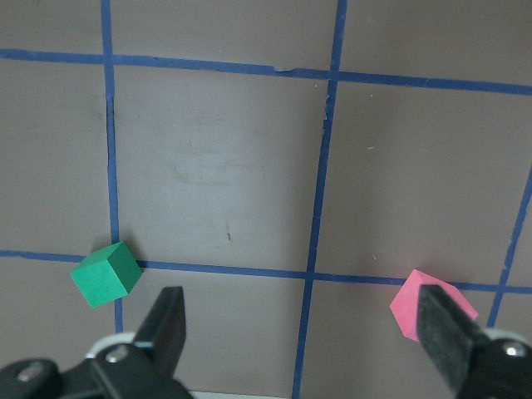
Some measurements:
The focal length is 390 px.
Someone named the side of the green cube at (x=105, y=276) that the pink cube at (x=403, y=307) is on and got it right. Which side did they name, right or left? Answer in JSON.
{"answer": "right"}

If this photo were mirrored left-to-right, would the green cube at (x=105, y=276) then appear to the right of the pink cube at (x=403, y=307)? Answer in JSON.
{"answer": "yes"}

